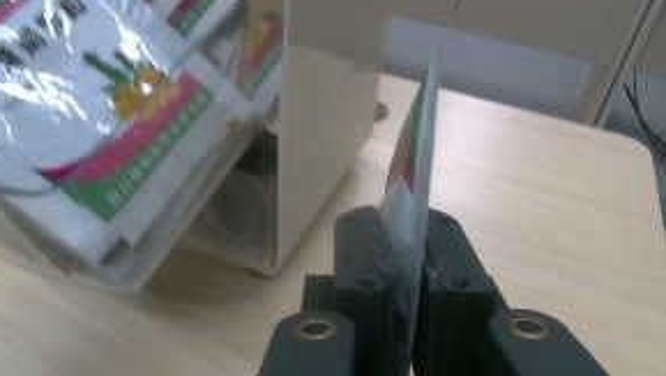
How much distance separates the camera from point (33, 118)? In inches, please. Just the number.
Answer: 5.5
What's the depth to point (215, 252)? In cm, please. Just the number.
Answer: 26.4
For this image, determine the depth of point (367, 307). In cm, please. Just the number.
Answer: 7.8
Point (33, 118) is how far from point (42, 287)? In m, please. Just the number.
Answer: 0.160
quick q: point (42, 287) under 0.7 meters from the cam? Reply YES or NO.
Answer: YES
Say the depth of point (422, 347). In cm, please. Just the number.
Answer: 7.8
